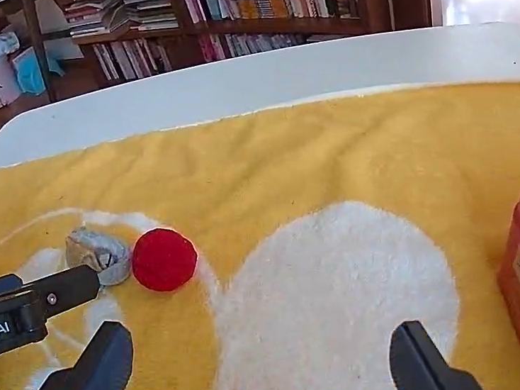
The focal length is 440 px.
### In a horizontally flipped print of this photo, which half, right or left, should you tell a friend to check for the red ball?
[A] right
[B] left
A

### Which side of the frame should the arm head for if it wants to touch the red ball: left or right?
[A] right
[B] left
B

